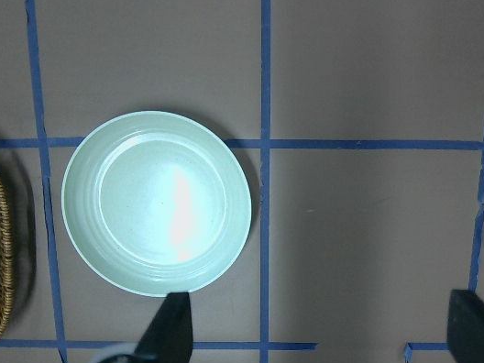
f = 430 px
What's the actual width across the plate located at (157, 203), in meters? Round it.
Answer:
0.20 meters
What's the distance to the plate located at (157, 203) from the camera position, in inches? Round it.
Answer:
18 inches
